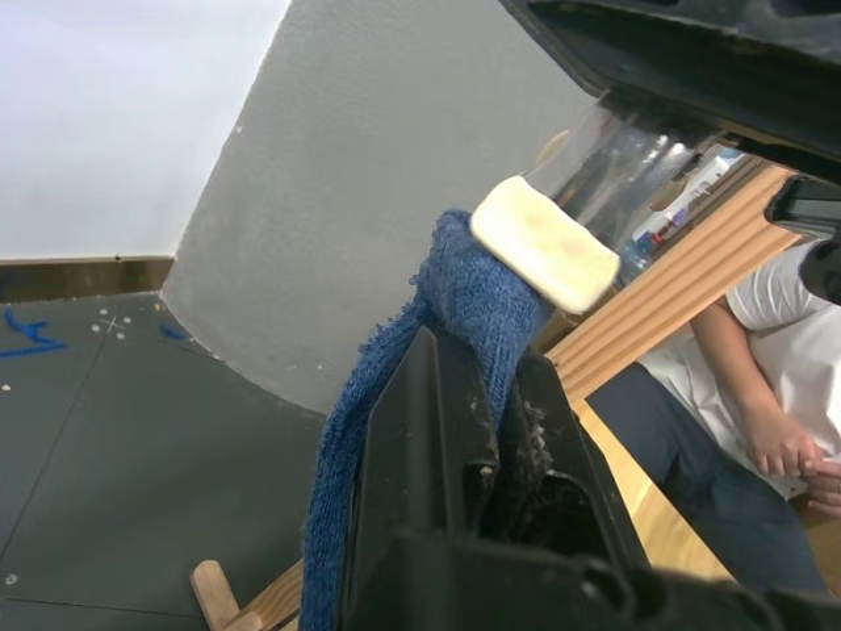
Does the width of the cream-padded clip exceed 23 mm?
no
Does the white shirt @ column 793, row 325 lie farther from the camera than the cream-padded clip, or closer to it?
farther
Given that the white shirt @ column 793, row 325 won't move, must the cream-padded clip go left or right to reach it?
right
